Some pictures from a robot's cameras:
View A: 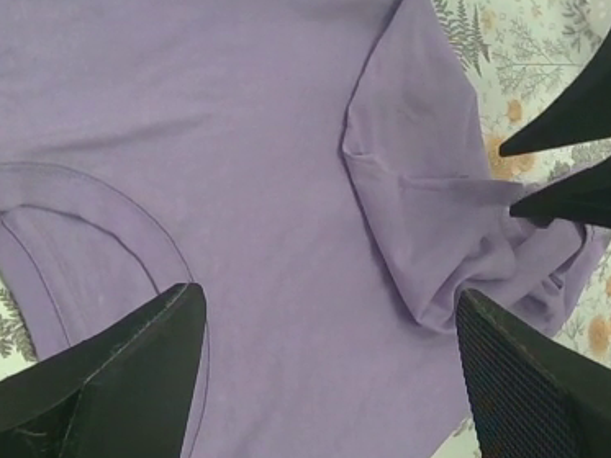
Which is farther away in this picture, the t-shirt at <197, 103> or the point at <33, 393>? t-shirt at <197, 103>
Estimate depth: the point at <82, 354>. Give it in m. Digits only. 0.102
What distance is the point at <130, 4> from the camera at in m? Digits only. 0.337
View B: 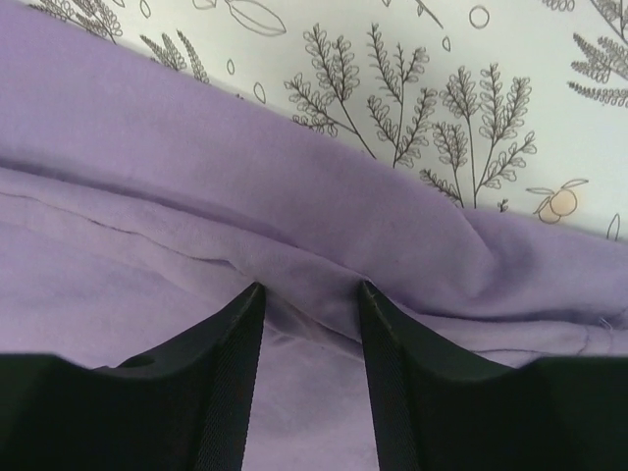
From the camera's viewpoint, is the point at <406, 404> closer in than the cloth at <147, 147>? Yes
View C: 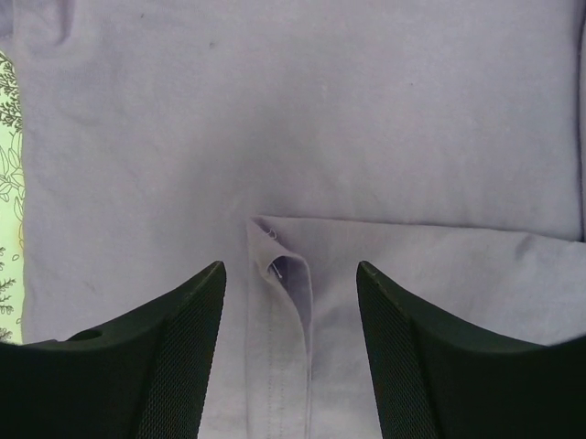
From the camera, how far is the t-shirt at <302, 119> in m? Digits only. 0.185
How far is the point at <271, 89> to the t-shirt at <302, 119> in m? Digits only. 0.022
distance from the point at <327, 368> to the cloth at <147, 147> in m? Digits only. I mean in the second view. 0.115
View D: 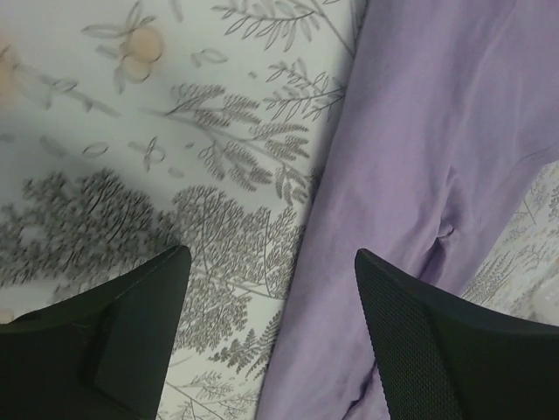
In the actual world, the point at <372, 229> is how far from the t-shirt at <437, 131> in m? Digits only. 0.061
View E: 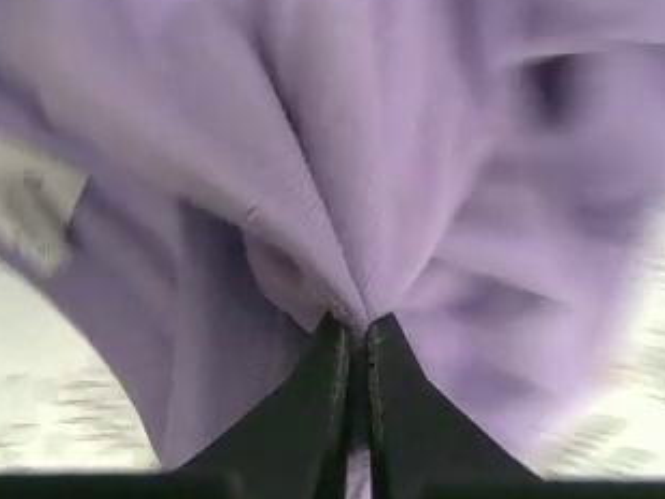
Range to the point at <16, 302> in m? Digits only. 0.286
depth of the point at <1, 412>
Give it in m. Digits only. 0.293
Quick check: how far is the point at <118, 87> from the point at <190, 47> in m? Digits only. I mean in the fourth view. 0.026
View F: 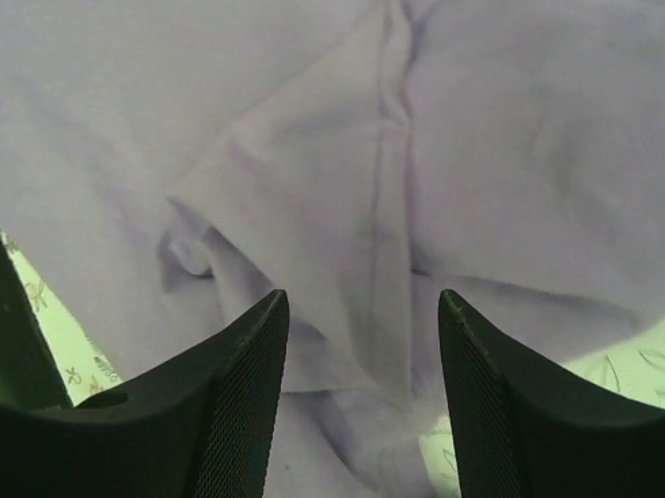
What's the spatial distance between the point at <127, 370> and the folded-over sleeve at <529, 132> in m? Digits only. 0.224
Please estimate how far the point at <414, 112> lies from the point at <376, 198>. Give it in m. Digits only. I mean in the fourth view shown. 0.045
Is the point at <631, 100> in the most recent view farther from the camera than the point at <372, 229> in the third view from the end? No
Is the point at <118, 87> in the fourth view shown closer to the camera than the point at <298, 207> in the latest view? Yes
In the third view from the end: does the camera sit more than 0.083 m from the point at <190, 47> Yes
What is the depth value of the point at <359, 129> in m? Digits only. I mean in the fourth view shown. 0.150
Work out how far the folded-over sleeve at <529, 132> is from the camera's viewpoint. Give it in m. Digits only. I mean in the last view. 0.180
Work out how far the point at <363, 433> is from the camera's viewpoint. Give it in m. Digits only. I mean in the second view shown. 0.175
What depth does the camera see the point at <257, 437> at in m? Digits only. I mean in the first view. 0.371
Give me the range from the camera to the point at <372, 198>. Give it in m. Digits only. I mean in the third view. 0.187
